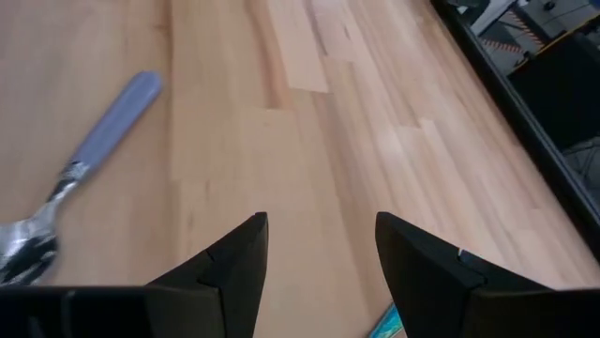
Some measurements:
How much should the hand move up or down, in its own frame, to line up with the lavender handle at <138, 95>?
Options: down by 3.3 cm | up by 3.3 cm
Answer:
up by 3.3 cm
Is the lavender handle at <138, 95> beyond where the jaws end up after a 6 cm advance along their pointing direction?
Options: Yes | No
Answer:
Yes
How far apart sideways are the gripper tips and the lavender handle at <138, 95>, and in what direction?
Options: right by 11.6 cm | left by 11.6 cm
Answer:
left by 11.6 cm
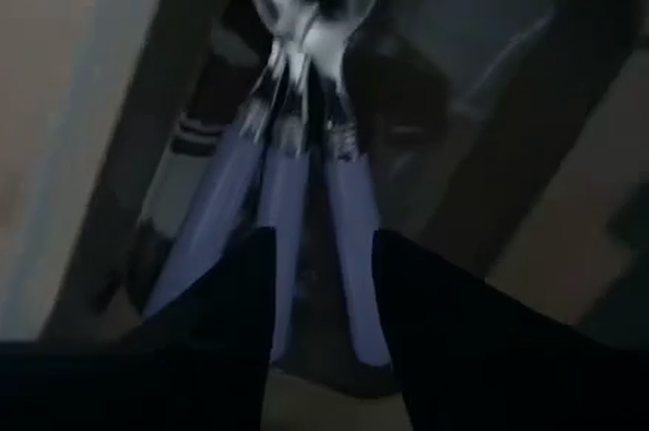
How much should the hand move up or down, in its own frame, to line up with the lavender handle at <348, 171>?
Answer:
Up by 0.6 cm
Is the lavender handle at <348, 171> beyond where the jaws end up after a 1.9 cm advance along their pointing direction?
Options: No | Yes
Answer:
Yes
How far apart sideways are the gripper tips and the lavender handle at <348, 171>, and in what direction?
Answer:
Right by 0.8 cm
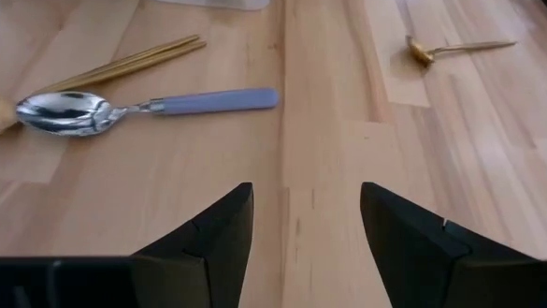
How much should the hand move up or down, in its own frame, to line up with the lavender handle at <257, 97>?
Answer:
Up by 0.5 cm
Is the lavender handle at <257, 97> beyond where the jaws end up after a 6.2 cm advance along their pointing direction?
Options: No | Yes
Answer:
Yes
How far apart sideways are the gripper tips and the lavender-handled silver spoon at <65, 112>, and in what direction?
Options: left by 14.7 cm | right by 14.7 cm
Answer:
left by 14.7 cm
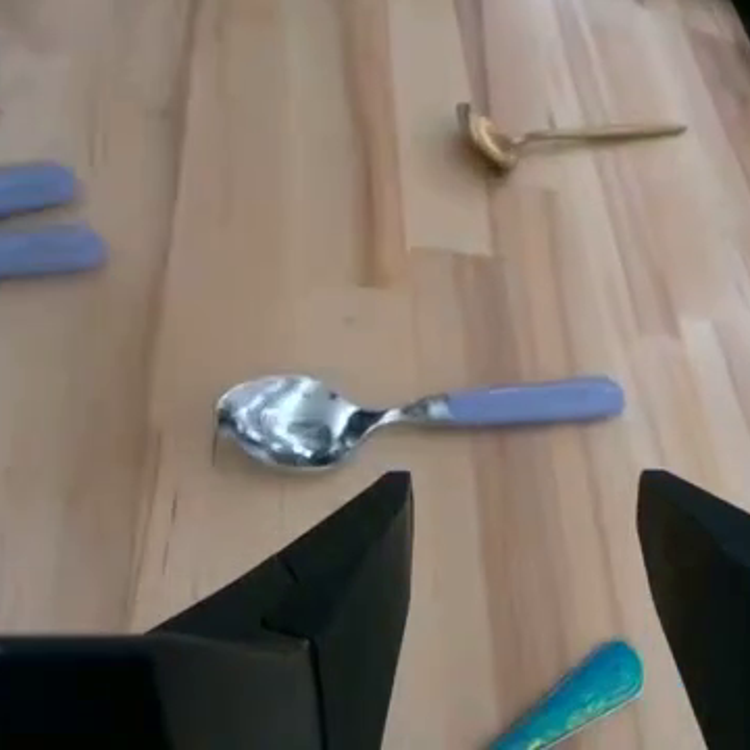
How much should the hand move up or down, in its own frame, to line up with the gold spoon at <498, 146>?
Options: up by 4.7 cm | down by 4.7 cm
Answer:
up by 4.7 cm
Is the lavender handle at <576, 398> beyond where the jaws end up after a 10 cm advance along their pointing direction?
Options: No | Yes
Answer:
Yes
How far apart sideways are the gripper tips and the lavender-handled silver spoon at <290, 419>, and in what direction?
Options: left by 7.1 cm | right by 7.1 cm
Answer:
left by 7.1 cm
